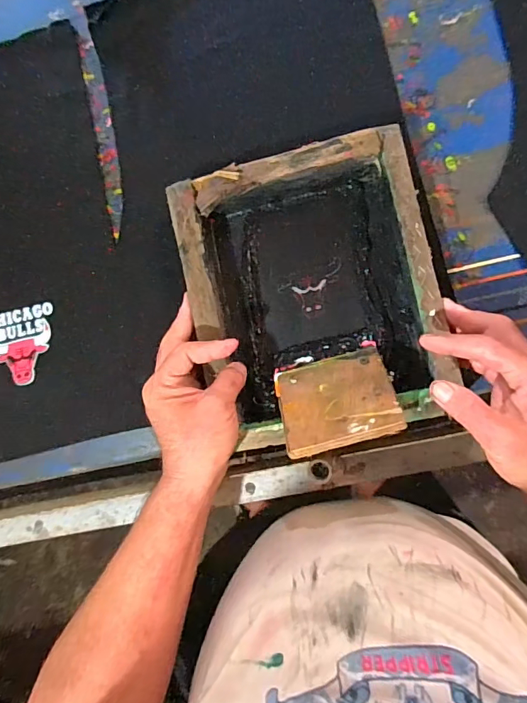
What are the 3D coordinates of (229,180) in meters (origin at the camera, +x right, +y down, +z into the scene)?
(-0.032, -0.165, 0.439)

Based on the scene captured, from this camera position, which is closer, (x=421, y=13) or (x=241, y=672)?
(x=241, y=672)

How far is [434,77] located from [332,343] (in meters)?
0.290

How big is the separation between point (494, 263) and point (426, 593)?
0.304 metres

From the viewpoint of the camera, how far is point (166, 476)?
39.1 centimetres

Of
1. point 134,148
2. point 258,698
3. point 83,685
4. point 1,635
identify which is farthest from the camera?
point 1,635

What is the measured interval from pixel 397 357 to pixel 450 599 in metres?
0.212

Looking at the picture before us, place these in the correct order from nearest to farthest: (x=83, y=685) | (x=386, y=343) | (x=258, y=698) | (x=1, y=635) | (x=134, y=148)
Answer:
(x=258, y=698)
(x=83, y=685)
(x=386, y=343)
(x=134, y=148)
(x=1, y=635)

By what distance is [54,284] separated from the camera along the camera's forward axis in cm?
51.1

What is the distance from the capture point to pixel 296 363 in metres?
0.452

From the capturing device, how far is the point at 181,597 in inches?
15.60

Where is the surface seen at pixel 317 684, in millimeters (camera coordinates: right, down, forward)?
(35, 212, 290)

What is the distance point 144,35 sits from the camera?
49.8 centimetres

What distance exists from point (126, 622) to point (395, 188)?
0.432 m

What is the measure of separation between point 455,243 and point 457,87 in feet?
0.524

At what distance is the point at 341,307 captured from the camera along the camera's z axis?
465 millimetres

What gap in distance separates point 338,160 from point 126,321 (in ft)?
1.022

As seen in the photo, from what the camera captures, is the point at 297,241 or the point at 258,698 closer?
the point at 258,698

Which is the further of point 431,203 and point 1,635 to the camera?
point 1,635

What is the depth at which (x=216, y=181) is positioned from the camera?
442mm

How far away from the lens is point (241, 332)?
1.541 ft

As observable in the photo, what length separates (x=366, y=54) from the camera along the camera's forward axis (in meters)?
0.485

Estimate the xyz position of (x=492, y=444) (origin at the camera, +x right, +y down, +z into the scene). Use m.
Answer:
(0.164, 0.067, 0.326)
